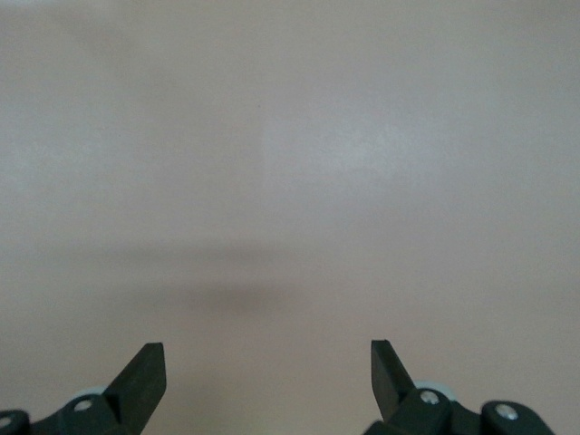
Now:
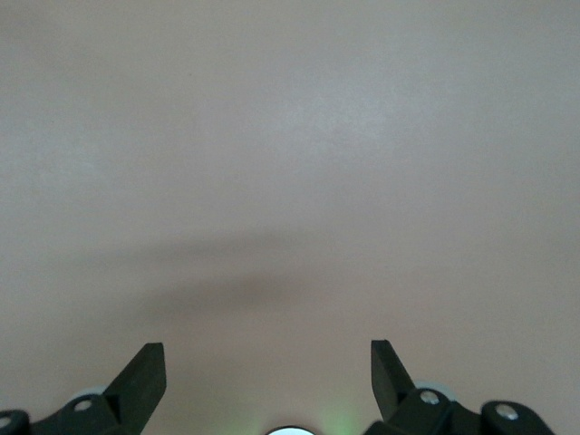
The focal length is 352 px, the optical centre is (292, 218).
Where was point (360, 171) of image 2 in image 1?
[414, 220]
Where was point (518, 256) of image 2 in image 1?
[566, 324]
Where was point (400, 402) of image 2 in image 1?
on the gripper
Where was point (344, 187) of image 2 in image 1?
[397, 233]
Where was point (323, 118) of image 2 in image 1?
[384, 163]
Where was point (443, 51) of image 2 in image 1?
[509, 113]
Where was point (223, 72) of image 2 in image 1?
[292, 109]
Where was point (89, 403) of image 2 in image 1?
on the gripper
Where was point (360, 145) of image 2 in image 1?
[417, 194]
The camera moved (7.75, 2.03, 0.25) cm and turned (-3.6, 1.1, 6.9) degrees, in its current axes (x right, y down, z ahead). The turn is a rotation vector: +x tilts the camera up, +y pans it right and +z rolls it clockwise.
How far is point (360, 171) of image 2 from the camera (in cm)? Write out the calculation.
In image 1: (414, 220)
Lens distortion: small
With the camera's turn undone = (414, 220) rotated by (3.6, -1.1, -6.9) degrees = (405, 184)
Shift in x = 405 − 360 = 45 px
Pixels from centre = 405 − 292 = 113 px
Depth = (focal length × move right − pixels from centre × move ahead) / shift = (352 × 7.75 − 113 × 0.25) / 45 = (2728 − 28.25) / 45 = 2699.75 / 45 = 60.0 cm
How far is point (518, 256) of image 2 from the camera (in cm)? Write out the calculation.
In image 1: (566, 324)
Lens distortion: small
With the camera's turn undone = (566, 324) rotated by (3.6, -1.1, -6.9) degrees = (561, 267)
Shift in x = 561 − 518 = 43 px
Pixels from centre = 561 − 292 = 269 px
Depth = (focal length × move right − pixels from centre × move ahead) / shift = (352 × 7.75 − 269 × 0.25) / 43 = (2728 − 67.25) / 43 = 2660.75 / 43 = 61.9 cm
